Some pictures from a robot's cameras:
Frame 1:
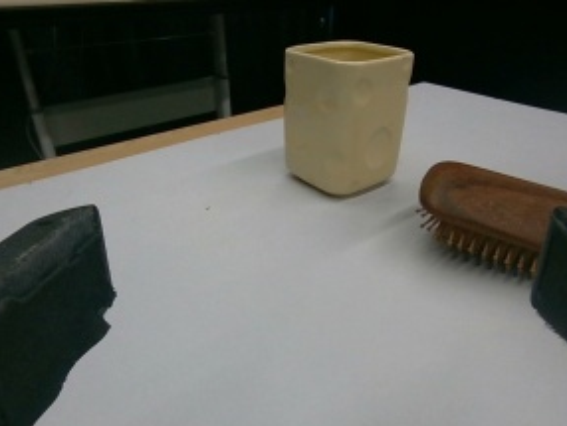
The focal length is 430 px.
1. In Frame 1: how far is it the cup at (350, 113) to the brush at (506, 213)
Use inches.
approx. 5.1 in
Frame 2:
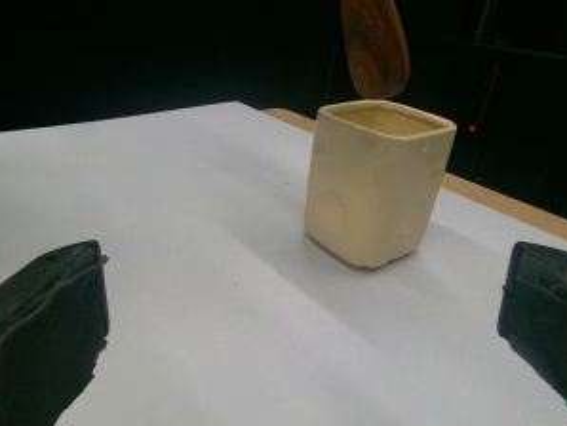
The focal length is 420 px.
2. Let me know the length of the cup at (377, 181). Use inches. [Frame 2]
approx. 5.4 in
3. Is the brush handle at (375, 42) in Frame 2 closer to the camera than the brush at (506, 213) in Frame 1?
yes
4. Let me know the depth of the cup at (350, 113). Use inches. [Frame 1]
approx. 12.5 in
